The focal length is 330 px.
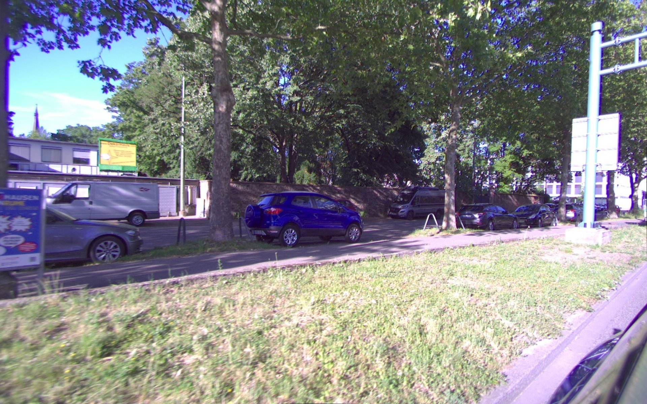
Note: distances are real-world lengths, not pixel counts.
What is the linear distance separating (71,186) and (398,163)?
30.0m

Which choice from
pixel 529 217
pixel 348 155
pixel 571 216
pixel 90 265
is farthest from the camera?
pixel 348 155

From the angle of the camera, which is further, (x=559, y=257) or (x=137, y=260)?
(x=559, y=257)

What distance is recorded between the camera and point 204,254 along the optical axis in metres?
7.49

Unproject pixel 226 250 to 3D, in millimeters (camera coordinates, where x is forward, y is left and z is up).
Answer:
(7943, 2197, -1190)

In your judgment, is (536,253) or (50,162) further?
(50,162)

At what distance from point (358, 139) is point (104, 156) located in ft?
56.5

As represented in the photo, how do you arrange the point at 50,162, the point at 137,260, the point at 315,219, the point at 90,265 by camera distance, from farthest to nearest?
the point at 50,162 → the point at 315,219 → the point at 137,260 → the point at 90,265

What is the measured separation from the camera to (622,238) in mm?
11911

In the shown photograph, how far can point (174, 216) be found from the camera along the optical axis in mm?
20037

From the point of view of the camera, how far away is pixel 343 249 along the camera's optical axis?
8356 mm

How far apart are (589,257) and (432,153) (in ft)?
166

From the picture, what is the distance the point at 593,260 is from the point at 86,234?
11.2m

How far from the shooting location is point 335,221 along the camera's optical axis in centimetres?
1082

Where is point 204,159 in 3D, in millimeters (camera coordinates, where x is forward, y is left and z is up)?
(25676, 8835, 2864)

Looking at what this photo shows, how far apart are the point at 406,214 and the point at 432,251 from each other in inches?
761

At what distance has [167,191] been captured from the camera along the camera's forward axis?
20368 millimetres

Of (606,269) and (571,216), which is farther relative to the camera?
(571,216)

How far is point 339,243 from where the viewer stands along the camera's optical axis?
1092cm

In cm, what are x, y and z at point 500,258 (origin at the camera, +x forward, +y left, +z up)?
(740, -401, -129)

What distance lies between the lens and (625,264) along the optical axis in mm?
7242

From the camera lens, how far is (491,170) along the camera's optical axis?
43.2m

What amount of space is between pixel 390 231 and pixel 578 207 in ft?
56.9
